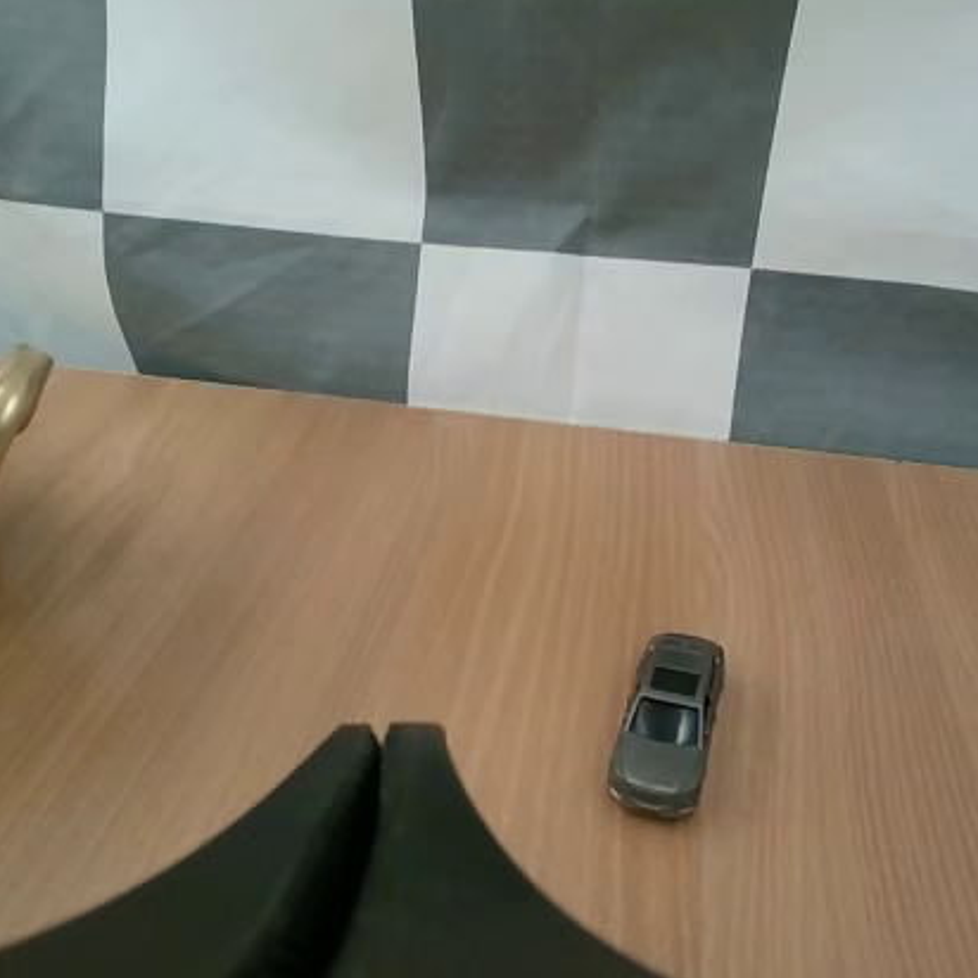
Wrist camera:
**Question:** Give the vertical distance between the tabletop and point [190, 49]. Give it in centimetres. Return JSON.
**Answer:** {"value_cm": 15}

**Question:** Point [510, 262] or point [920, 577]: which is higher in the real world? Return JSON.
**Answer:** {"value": "point [510, 262]"}

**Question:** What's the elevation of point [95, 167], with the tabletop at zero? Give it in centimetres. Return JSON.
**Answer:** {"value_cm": 10}

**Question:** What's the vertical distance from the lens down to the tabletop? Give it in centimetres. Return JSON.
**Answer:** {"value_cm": 22}

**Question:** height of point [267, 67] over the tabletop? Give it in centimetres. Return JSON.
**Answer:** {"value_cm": 14}

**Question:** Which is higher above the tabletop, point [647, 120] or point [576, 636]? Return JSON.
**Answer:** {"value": "point [647, 120]"}

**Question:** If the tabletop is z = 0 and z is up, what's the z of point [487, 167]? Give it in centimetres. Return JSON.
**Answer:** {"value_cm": 11}

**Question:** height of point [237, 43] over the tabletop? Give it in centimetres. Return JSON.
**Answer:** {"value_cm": 15}

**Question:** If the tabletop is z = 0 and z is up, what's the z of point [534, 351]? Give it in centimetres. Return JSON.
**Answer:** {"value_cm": 3}

